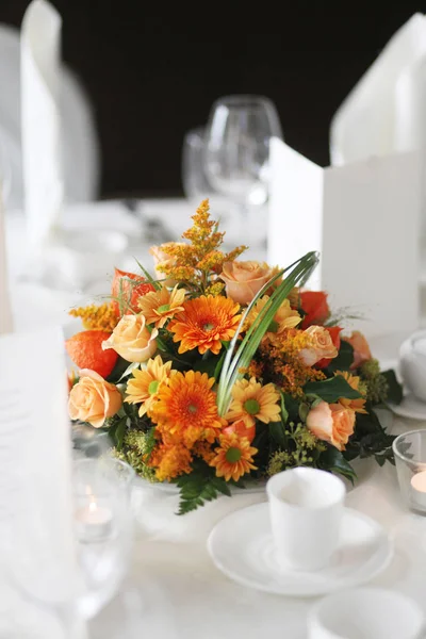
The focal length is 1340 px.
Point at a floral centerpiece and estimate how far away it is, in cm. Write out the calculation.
Pixel: (226, 370)
Endpoints: (76, 334), (398, 398)
Size in the image = √((398 − 76)² + (398 − 334)²) = 328 px
True size ≈ 27.9 cm
Distance = focal length × true size / size in the image = 1340 × 27.9 / 328 = 114.0 cm
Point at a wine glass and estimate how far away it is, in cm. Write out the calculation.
Pixel: (241, 149)
Endpoints: (241, 229), (242, 95)
Size in the image = √((242 − 241)² + (229 − 95)²) = 134 px
True size ≈ 19.1 cm
Distance = focal length × true size / size in the image = 1340 × 19.1 / 134 = 191.0 cm
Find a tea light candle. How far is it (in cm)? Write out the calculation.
Pixel: (94, 522)
Endpoints: (93, 540), (94, 497)
Size in the image = √((94 − 93)² + (540 − 497)²) = 43 px
True size ≈ 3.1 cm
Distance = focal length × true size / size in the image = 1340 × 3.1 / 43 = 96.6 cm
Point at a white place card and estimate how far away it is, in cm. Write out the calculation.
Pixel: (353, 232)
Endpoints: (276, 138), (416, 326)
Size in the image = √((416 − 276)² + (326 − 138)²) = 234 px
True size ≈ 25.9 cm
Distance = focal length × true size / size in the image = 1340 × 25.9 / 234 = 148.3 cm
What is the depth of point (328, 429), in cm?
111.0
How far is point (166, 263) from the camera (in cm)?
118.1
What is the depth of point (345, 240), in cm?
145.2
